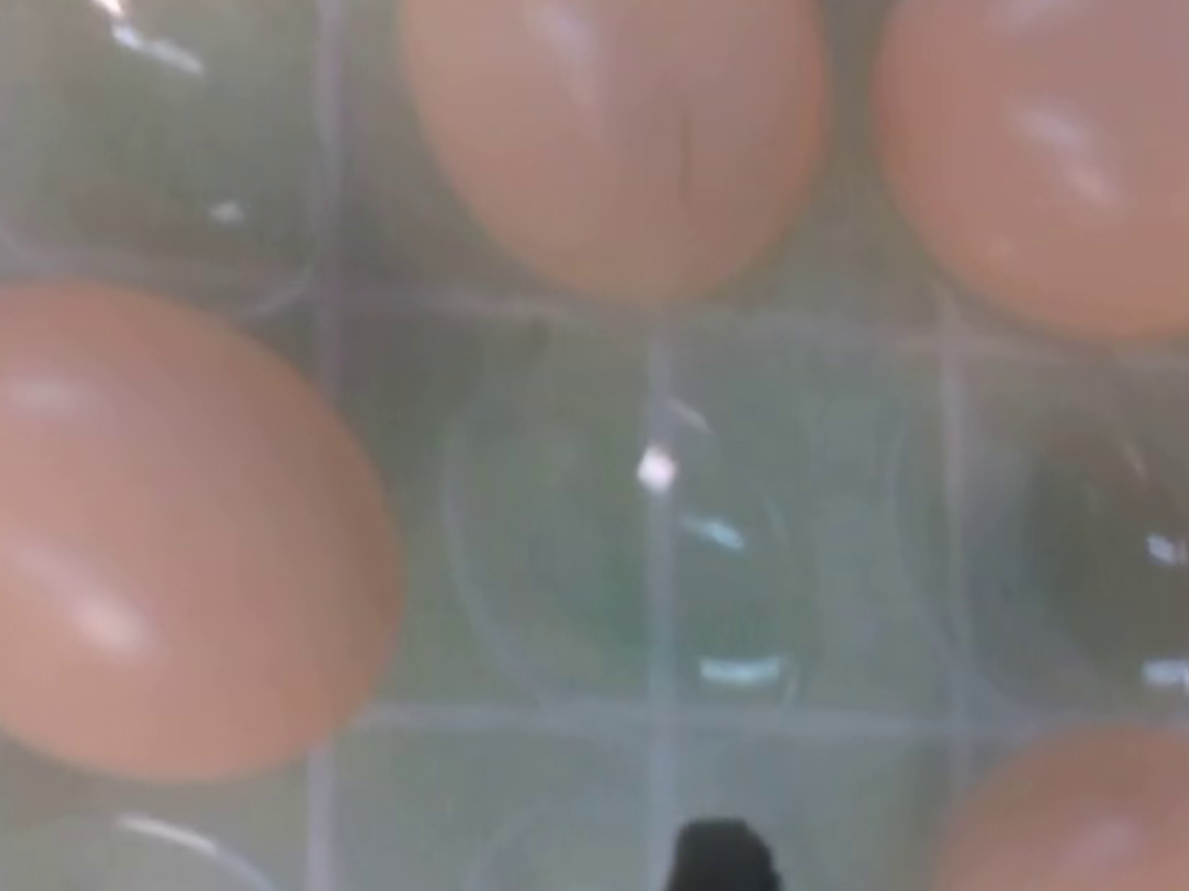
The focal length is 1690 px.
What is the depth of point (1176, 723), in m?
0.23
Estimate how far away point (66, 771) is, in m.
0.19
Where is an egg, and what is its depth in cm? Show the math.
Location: (122, 529)
Opposite edges: (3, 726), (237, 336)
Span in pixels = √((237 − 3)² + (726 − 336)²) = 455 px
Physical span ≈ 4.5 cm
Distance = focal length × physical span / span in pixels = 1690 × 4.5 / 455 = 16.7 cm
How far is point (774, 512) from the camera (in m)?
0.22
